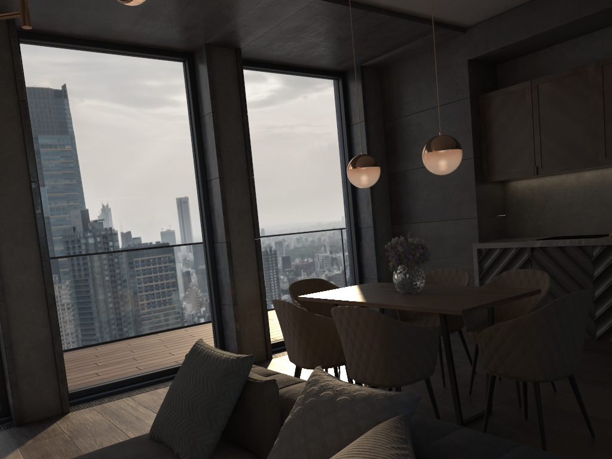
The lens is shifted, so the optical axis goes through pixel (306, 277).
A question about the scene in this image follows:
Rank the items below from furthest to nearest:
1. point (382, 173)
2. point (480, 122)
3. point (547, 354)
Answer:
point (382, 173)
point (480, 122)
point (547, 354)

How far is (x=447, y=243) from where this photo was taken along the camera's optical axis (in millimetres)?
5670

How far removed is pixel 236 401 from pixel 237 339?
285 cm

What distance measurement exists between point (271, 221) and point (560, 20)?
3.18m

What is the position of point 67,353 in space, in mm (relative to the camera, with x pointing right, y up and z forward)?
(-1996, -632, 4412)

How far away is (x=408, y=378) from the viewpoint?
280cm

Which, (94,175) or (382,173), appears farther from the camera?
(382,173)

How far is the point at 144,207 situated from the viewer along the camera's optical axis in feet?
15.7

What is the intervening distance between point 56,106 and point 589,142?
448cm

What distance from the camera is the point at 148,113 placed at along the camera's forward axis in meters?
4.78

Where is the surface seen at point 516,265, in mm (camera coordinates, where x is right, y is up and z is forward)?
(1983, 115, 4982)

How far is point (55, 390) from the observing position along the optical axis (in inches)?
162

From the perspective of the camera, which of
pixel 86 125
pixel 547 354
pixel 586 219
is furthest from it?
pixel 586 219

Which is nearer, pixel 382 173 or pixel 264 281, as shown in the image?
pixel 264 281

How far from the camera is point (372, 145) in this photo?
6075 mm

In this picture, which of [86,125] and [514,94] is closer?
[86,125]

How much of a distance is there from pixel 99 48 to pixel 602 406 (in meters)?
4.68

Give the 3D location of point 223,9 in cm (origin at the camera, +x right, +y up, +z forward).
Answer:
(-64, 208, 410)

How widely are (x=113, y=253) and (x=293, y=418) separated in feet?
10.9

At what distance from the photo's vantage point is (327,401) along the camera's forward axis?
5.81ft

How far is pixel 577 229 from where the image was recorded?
16.5ft

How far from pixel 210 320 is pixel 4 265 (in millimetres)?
1896

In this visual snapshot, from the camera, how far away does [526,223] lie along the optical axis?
544cm
